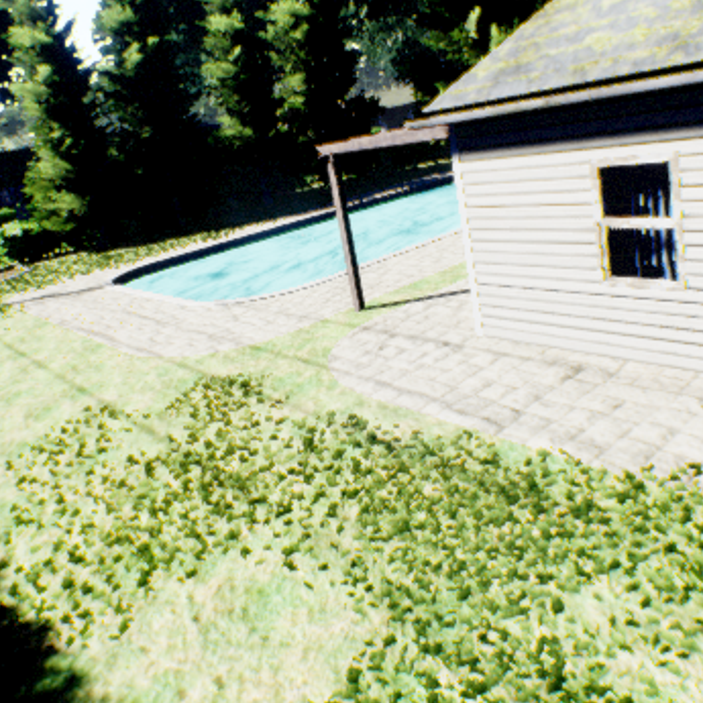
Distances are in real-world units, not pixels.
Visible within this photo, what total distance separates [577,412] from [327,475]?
2.86 m

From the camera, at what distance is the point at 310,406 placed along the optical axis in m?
8.81

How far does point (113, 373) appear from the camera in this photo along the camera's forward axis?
1162 cm

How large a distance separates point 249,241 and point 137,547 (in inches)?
792

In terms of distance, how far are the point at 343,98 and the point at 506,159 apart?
32.8m

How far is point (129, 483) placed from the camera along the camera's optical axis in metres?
7.64

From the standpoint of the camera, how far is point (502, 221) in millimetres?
9055

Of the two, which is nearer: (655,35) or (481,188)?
(655,35)

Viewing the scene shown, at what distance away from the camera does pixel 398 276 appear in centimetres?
1470

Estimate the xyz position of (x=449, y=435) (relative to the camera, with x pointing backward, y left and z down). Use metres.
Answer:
(-7.44, -1.07, 0.88)

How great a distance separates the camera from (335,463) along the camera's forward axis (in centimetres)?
727

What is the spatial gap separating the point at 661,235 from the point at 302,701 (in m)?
6.45

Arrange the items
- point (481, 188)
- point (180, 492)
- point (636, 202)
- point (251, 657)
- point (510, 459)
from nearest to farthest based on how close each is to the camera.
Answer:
point (251, 657), point (510, 459), point (180, 492), point (636, 202), point (481, 188)

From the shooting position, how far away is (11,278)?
25282 mm

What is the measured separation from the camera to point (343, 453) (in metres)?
7.42

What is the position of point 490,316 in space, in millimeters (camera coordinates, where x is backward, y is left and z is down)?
(-9883, -2065, -571)

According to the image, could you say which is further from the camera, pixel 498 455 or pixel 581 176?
pixel 581 176

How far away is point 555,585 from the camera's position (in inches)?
198

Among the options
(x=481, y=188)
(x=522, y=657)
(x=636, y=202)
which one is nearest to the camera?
(x=522, y=657)

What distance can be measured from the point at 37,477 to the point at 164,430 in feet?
5.34

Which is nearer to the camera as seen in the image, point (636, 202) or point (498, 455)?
point (498, 455)

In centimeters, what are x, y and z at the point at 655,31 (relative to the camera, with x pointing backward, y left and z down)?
(-689, -328, -349)

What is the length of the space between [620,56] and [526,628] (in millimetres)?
5914
